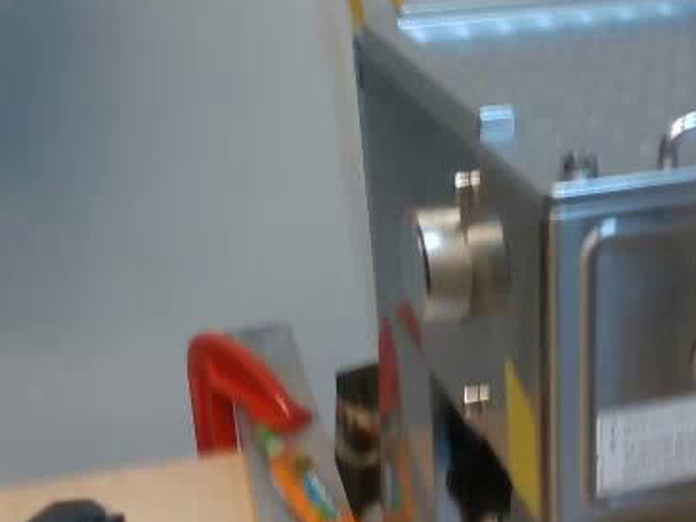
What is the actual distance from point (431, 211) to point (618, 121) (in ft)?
0.209

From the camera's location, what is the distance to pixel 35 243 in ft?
4.080

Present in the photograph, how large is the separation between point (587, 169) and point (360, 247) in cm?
99.3

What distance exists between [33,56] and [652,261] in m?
0.983

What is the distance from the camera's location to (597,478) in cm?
30.3

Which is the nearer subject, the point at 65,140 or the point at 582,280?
the point at 582,280

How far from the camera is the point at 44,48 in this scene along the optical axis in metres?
1.168

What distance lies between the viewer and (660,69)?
0.387m

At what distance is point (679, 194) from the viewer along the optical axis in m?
0.278

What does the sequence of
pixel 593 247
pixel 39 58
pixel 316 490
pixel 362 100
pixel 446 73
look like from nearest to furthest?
pixel 593 247
pixel 446 73
pixel 362 100
pixel 316 490
pixel 39 58

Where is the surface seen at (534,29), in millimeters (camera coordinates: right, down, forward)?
(73, -91, 457)

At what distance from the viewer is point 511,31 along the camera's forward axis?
0.455 m

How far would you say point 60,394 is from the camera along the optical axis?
131.4 centimetres

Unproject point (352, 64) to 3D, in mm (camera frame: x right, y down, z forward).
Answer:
(5, -201, 1201)

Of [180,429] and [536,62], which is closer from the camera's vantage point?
[536,62]

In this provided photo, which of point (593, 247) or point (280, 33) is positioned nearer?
point (593, 247)

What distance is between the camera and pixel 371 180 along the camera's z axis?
1.593ft

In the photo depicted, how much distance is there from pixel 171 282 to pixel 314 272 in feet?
0.507

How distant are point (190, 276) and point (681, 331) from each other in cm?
101.7

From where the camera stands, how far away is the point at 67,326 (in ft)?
4.211

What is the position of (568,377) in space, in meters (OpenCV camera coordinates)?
(0.056, 0.030, 0.292)

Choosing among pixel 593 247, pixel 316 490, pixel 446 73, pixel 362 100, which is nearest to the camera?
pixel 593 247

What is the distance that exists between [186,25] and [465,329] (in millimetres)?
865
